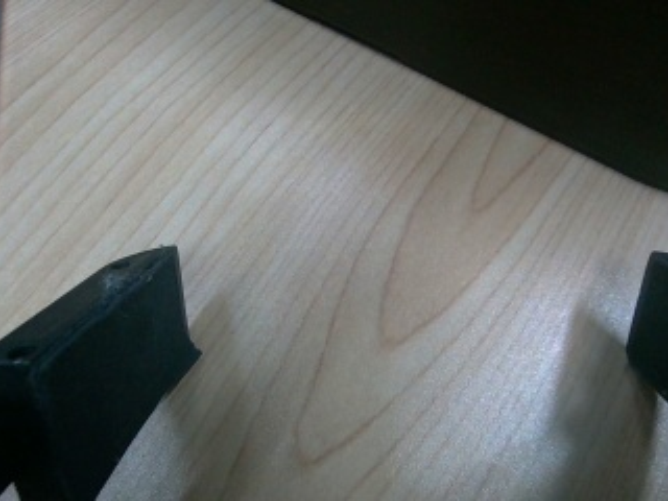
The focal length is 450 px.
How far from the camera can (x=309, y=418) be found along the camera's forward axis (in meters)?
0.09

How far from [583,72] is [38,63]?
145 millimetres

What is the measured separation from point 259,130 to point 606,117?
8.4 cm

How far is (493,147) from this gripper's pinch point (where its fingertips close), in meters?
0.04

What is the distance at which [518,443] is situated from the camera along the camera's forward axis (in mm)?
85

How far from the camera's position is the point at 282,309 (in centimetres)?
9.9

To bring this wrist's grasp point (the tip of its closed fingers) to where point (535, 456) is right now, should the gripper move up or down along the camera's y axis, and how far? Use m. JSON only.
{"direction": "down", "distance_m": 0.032}

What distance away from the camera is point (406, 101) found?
122 millimetres

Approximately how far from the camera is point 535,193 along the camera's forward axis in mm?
107

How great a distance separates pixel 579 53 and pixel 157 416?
0.11 meters

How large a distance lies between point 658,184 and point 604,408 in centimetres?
5.6

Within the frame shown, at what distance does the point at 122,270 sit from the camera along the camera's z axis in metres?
0.07

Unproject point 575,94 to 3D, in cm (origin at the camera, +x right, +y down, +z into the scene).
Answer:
(5.4, -3.5, 9.8)

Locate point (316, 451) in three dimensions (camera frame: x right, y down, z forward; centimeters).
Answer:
(-0.3, 3.9, 8.7)

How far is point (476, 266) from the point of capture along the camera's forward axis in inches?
3.96

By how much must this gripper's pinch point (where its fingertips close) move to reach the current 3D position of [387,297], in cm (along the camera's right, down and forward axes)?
(-0.6, 0.3, -1.4)

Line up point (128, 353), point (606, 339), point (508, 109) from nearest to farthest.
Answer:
point (128, 353) < point (606, 339) < point (508, 109)

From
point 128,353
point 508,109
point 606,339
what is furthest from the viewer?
point 508,109

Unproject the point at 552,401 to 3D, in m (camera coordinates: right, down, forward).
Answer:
(0.044, 0.030, 0.087)

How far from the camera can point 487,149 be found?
0.11m

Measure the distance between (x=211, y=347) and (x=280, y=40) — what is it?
90 mm

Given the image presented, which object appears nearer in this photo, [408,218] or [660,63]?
[660,63]

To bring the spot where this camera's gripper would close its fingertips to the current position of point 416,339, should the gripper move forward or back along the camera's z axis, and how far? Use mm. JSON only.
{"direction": "back", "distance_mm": 18}

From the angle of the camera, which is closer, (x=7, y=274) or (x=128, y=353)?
(x=128, y=353)

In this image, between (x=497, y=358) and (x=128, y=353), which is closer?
(x=128, y=353)

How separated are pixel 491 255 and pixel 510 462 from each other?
4.3 centimetres

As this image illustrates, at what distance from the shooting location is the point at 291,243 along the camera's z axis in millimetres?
106
